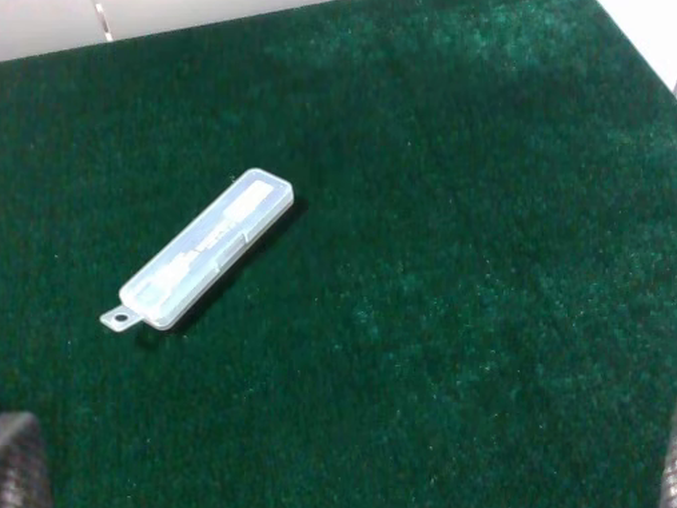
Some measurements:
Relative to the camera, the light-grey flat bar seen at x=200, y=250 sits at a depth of 19.1 inches.
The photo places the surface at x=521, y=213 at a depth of 20.2 inches.
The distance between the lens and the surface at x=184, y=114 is 23.4 inches.
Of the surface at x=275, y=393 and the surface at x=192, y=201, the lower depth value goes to the surface at x=275, y=393.
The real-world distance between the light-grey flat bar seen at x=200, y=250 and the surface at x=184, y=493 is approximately 5.7 inches.
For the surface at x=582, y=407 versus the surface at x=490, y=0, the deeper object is the surface at x=490, y=0.
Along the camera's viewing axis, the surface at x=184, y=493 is 15.9 inches out.
